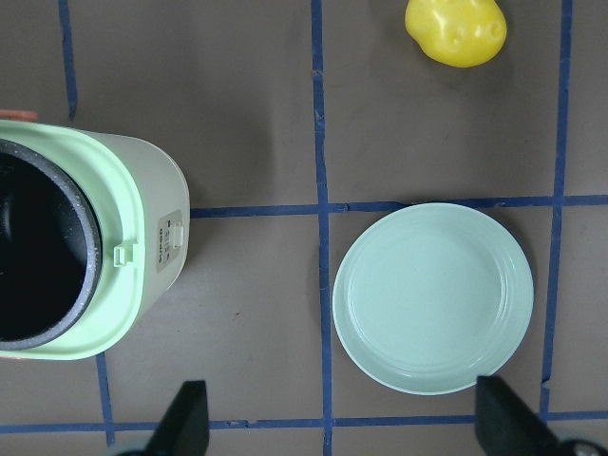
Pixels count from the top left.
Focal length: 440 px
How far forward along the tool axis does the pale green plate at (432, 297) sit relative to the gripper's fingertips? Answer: 0.295 m
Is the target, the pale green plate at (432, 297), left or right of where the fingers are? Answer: right
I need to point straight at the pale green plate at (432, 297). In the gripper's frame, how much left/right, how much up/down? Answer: 0.119 m to the right, 0.042 m down
